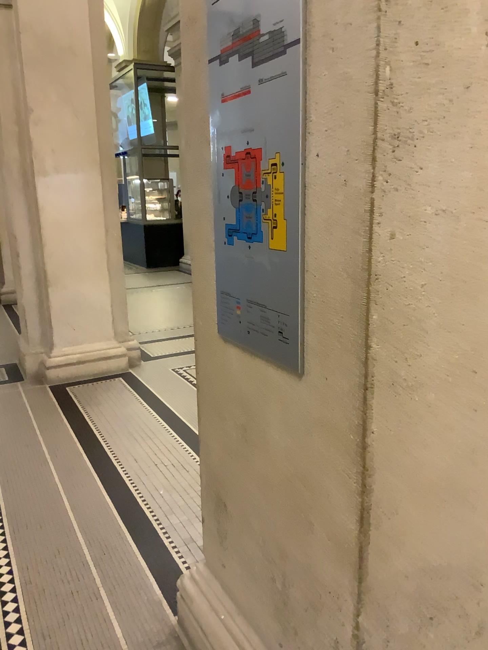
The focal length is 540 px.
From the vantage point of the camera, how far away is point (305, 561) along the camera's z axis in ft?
4.33

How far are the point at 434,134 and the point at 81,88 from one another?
408cm

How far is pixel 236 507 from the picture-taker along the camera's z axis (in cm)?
165

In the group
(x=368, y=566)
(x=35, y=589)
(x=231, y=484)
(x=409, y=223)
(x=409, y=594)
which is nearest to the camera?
(x=409, y=223)

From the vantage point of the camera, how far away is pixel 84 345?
4824 millimetres

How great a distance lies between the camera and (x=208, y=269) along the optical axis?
1.59m

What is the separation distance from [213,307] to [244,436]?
15.1 inches

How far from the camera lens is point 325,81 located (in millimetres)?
1015

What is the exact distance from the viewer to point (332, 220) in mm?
1057

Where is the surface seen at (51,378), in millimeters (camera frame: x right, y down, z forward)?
(-1655, 521, 4668)

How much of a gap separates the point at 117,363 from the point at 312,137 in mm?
4142

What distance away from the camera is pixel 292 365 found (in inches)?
48.7

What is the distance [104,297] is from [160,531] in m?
2.71

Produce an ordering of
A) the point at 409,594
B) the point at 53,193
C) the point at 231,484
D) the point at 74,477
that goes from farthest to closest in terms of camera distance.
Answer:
the point at 53,193 > the point at 74,477 > the point at 231,484 > the point at 409,594

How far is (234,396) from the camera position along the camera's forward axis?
1550 millimetres

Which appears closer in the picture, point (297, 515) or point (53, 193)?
point (297, 515)

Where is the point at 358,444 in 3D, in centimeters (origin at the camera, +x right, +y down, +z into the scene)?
(23, 25, 108)

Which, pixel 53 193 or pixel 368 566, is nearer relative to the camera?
pixel 368 566

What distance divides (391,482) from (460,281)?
1.43ft

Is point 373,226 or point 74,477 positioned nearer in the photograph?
point 373,226

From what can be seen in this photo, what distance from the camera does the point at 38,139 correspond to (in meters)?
4.33

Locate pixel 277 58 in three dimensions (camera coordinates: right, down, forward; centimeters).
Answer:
(7, -54, 113)

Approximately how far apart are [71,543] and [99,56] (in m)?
3.75
